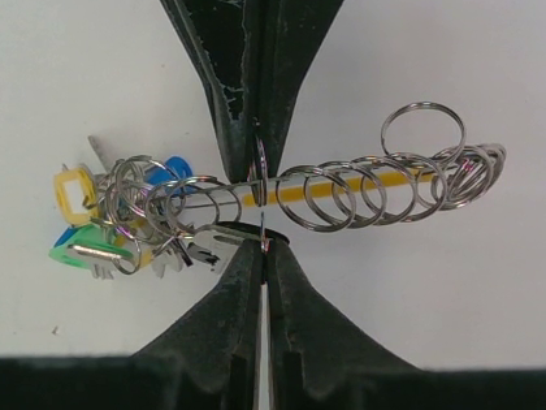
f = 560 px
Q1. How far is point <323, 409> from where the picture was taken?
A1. The camera is separated from point <323, 409> by 1.6 in.

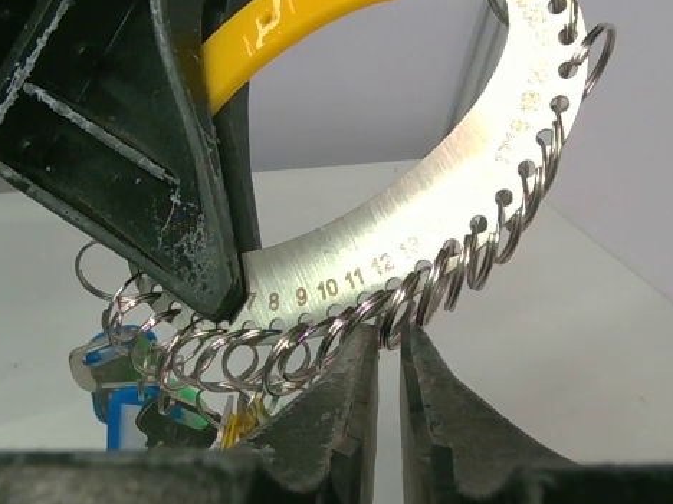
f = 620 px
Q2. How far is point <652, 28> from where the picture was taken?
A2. The camera is separated from point <652, 28> by 25.5 in.

